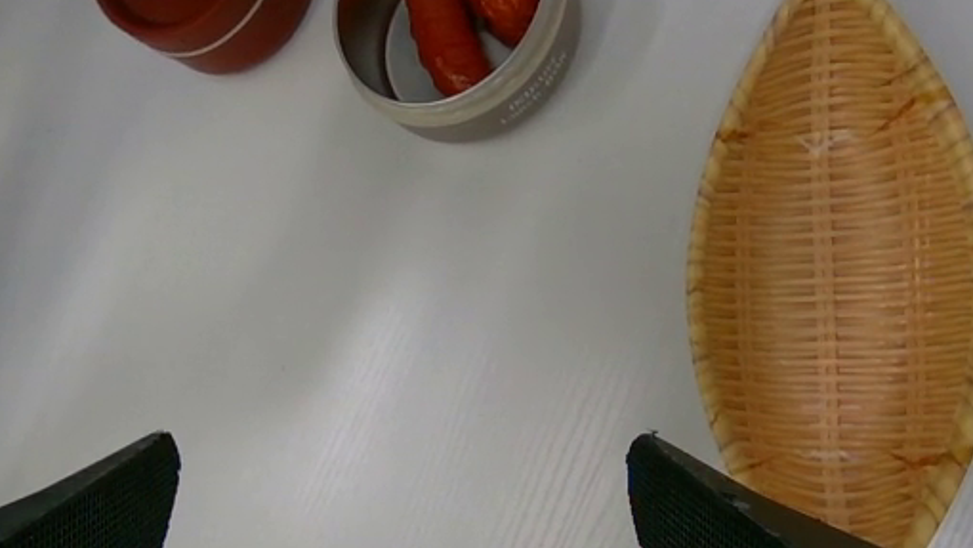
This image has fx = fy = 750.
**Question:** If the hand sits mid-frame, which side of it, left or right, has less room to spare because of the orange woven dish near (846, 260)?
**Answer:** right

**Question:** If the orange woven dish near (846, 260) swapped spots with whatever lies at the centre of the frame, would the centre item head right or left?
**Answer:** right

